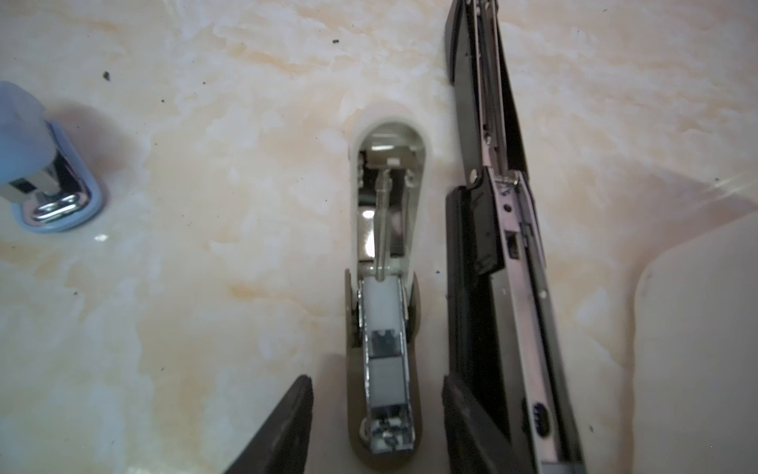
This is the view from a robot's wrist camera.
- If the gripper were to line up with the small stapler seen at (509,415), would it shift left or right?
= right
